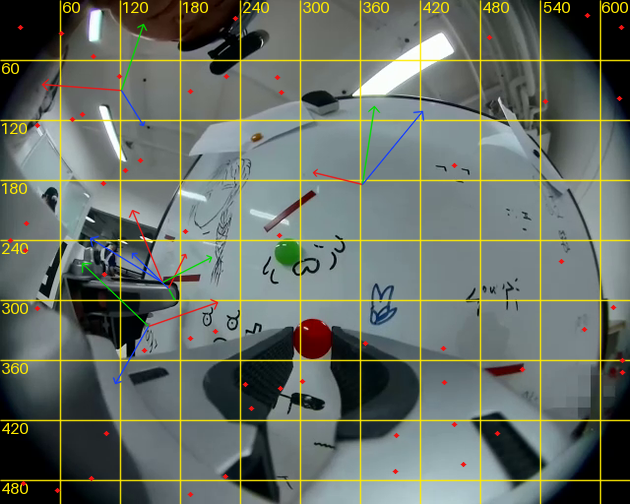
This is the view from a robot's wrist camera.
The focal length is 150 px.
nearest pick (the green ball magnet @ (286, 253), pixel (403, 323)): pixel (403, 323)
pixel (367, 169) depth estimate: 7.1 inches
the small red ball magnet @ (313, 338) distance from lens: 4.1 inches
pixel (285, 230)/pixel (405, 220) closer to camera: pixel (405, 220)
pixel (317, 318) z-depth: 5.2 inches
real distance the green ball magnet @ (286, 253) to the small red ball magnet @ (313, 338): 3.4 inches
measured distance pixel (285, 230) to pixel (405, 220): 5.4 inches
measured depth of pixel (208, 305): 6.6 inches
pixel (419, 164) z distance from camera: 6.5 inches
